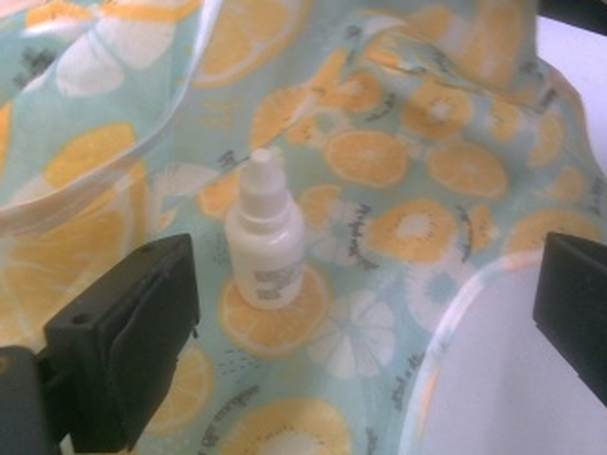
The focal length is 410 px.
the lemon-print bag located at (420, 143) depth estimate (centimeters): 26
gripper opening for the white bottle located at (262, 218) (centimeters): 3
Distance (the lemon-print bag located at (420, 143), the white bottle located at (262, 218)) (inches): 6
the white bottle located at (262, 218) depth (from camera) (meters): 0.15
